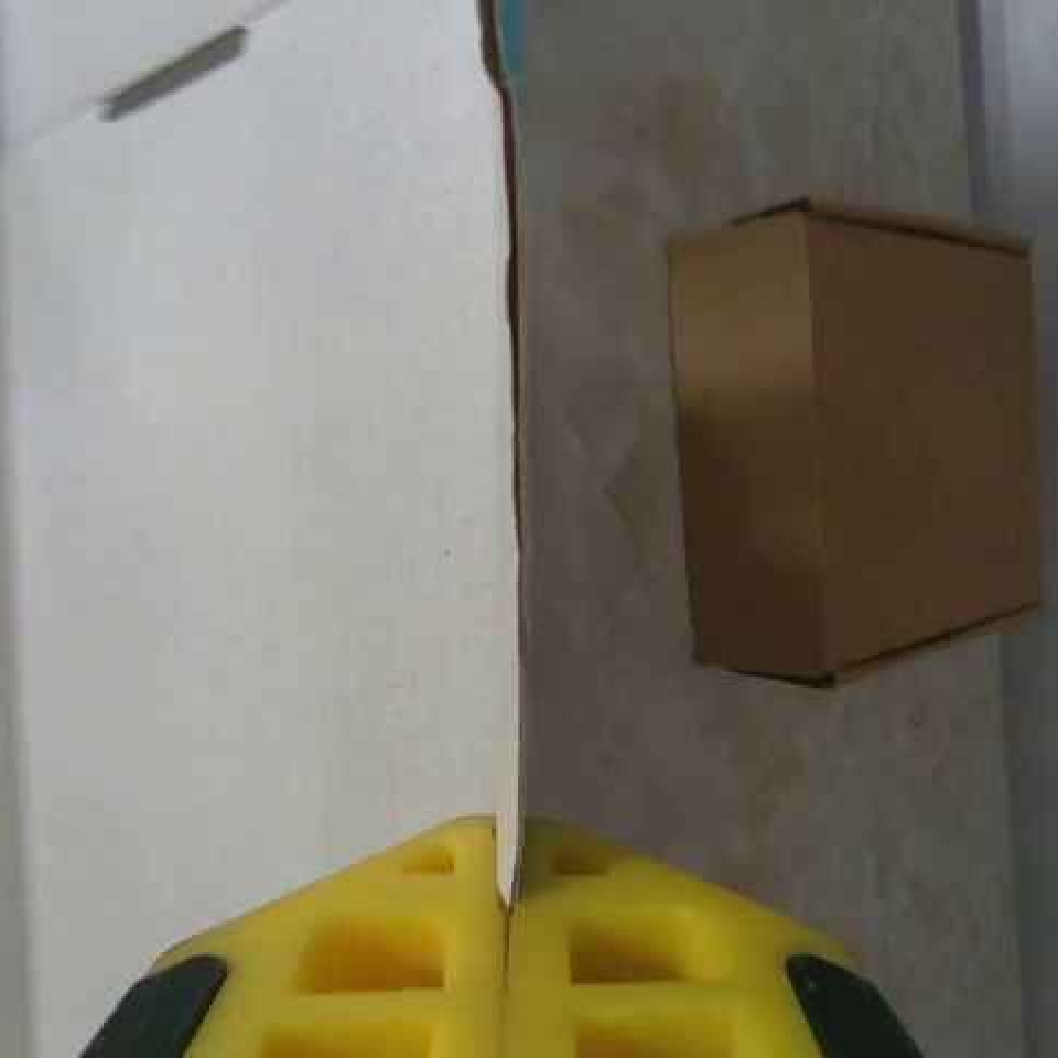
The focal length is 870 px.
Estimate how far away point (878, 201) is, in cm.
37.4
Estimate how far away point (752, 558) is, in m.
0.29
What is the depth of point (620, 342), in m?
0.29
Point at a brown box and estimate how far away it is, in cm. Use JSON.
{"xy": [856, 342], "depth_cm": 27.8}
